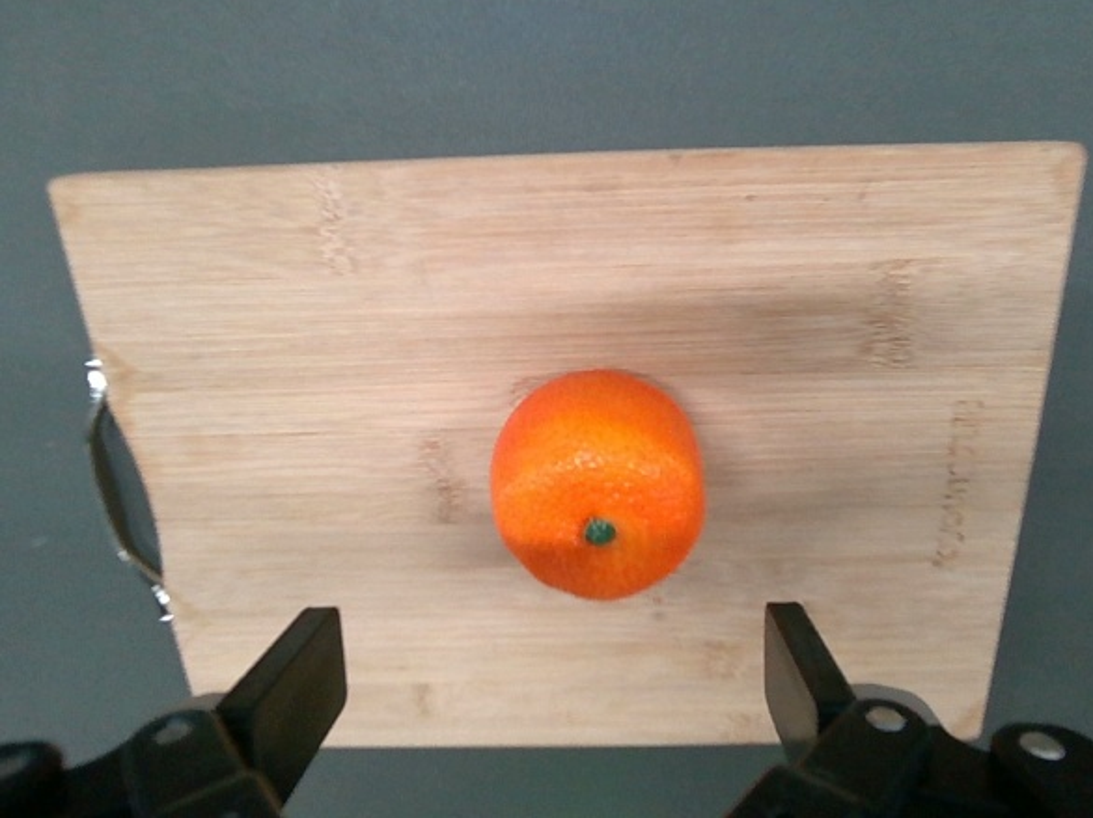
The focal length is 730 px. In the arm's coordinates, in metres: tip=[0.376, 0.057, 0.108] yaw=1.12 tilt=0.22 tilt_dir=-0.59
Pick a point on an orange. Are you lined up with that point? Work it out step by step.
Orange: at (597, 485)
Where the gripper would land: (571, 543)
Offset right in the picture ≈ 0.008 m
Offset up in the picture ≈ 0.018 m
Picture right, in the arm's axes = (cos(yaw), sin(yaw)) = (cos(1.12), sin(1.12)) = (0.436, 0.900)
Picture up, in the arm's axes = (-sin(yaw), cos(yaw)) = (-0.900, 0.436)
Move = offset right × picture right + offset up × picture up = 0.008 × (0.436, 0.900) + 0.018 × (-0.900, 0.436) = (-0.013, 0.015) m
Goal = tip + move = (0.376, 0.057) + (-0.013, 0.015) = (0.363, 0.072) m
Length of the move = √((-0.013)² + 0.015²) = 0.01985 m
Lined up (within 0.02 m)? 0.01985 < 0.02, so yes
